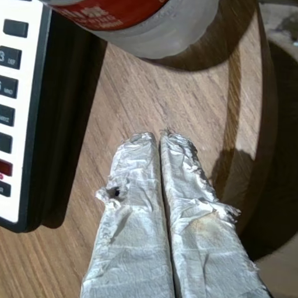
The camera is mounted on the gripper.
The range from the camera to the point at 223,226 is 8.8 centimetres.
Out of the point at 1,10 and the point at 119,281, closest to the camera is the point at 119,281.
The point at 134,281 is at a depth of 7.3 centimetres.
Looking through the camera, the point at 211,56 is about 20.1 centimetres away.
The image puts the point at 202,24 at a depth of 19.0 centimetres.
